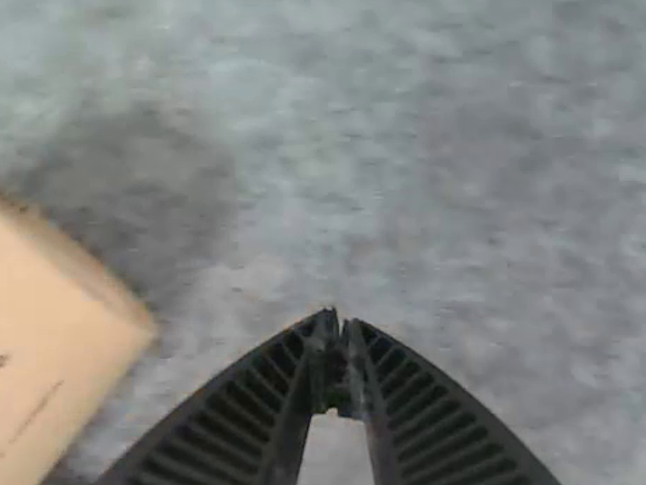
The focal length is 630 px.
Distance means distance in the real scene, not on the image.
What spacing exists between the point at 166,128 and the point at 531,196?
0.100 m

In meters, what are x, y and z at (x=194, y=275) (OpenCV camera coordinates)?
(-0.035, 0.009, 0.176)

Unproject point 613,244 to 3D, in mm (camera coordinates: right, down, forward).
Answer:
(81, 1, 170)

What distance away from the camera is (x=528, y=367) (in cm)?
17.5

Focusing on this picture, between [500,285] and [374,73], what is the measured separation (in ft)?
0.221

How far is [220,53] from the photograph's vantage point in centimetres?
16.8

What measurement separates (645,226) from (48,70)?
6.50 inches

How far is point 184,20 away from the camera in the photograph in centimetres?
16.8

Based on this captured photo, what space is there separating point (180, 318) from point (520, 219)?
9.7 cm

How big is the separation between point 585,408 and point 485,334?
0.036m

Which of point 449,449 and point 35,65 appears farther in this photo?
point 35,65

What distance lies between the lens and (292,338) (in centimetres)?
12.0

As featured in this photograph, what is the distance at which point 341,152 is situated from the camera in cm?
17.0

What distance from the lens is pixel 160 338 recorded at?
0.178m

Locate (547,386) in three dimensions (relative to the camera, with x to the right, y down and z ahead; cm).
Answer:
(6.4, 4.1, 17.5)

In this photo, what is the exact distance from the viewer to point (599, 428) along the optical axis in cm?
17.6

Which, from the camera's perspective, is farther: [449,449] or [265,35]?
[265,35]

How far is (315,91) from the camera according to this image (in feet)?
0.552

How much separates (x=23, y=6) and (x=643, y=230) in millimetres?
175

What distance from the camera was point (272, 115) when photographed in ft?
0.556
